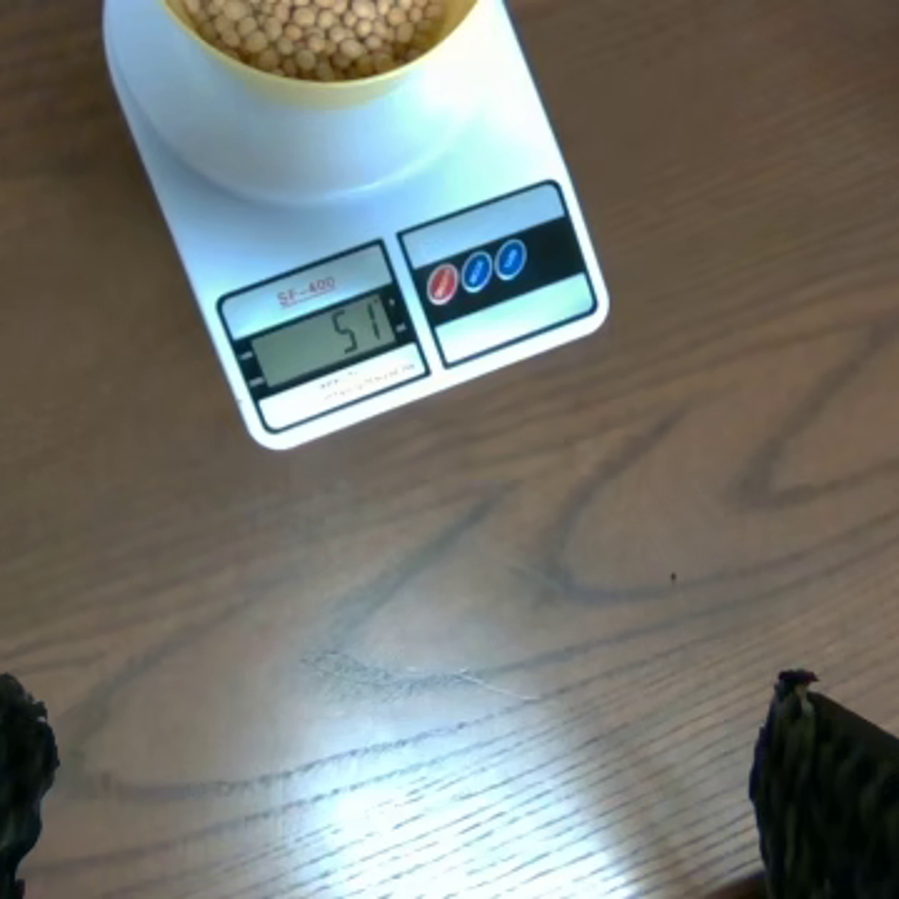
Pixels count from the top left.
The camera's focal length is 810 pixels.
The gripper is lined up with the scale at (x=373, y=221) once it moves 1.4 centimetres to the left and 1.5 centimetres up.
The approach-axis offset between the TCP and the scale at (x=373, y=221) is 24.4 centimetres.
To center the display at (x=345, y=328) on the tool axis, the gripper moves 2.4 centimetres to the left and 2.3 centimetres down.
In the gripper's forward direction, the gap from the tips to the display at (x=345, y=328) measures 22.9 centimetres.
